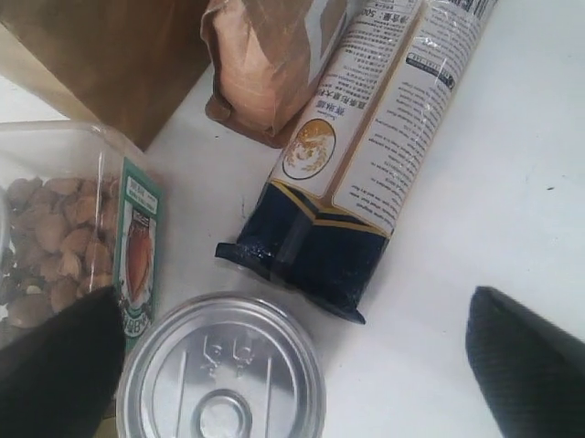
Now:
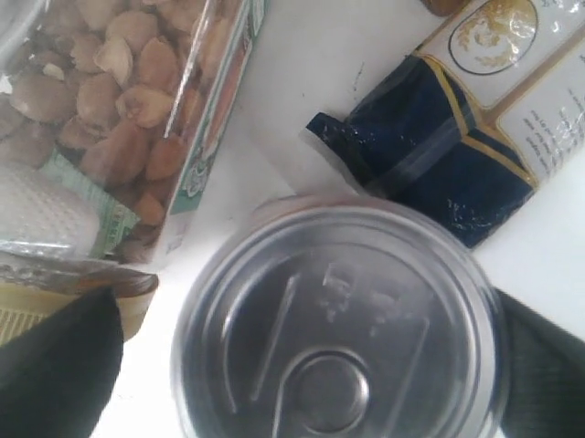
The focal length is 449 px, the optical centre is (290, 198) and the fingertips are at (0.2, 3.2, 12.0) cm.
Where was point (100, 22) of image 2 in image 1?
[54, 246]
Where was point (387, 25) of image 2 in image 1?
[249, 168]
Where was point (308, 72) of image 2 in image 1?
[207, 219]
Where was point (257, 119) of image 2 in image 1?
[182, 265]
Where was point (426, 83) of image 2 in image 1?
[276, 197]
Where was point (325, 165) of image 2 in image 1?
[242, 277]
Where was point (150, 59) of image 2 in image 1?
[91, 256]
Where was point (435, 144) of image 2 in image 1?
[296, 233]
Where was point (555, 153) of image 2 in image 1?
[383, 206]
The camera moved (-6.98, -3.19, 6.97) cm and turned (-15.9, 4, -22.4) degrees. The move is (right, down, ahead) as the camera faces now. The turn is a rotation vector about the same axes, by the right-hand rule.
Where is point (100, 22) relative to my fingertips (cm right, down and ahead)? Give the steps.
Same point in image 1: (54, 246)
Lens distortion: small
With the camera's turn undone = (54, 246) rotated by (15.9, -4, 22.4) degrees = (27, 14)
Parallax in x = 27 − 100 = -73 px
Pixels from centre = 27 − 290 = -263 px
Depth = (focal length × move right − pixels from centre × move ahead) / parallax = (449 × (-6.98) − (-263) × 6.97) / (-73) = (-3134.02 − (-1833.11)) / (-73) = -1300.91 / (-73) = 17.8 cm
Right of the camera = (x − centre x) × depth / focal length = (100 − 290) × 17.8 / 449 = -7.5 cm
Down from the camera = (y − centre y) × depth / focal length = (22 − 198) × 17.8 / 449 = -7.0 cm
Offset = (right, down, depth) − fingertips = (-7.5, -7.0, 17.8) − (0.2, 3.2, 12.0) = (-7.7, -10.2, 5.8) cm
Would the fingertips close on that exact spot? no
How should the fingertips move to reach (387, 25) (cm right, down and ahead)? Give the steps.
Same point in image 1: (249, 168)
Lens distortion: small
With the camera's turn undone = (249, 168) rotated by (15.9, -4, 22.4) degrees = (255, 18)
Parallax in x = 255 − 387 = -132 px
Pixels from centre = 255 − 290 = -35 px
Depth = (focal length × move right − pixels from centre × move ahead) / parallax = (449 × (-6.98) − (-35) × 6.97) / (-132) = (-3134.02 − (-243.95)) / (-132) = -2890.07 / (-132) = 21.9 cm
Right of the camera = (x − centre x) × depth / focal length = (387 − 290) × 21.9 / 449 = 4.7 cm
Down from the camera = (y − centre y) × depth / focal length = (25 − 198) × 21.9 / 449 = -8.4 cm
Offset = (right, down, depth) − fingertips = (4.7, -8.4, 21.9) − (0.2, 3.2, 12.0) = (4.5, -11.6, 9.9) cm
Would the fingertips close on that exact spot? no
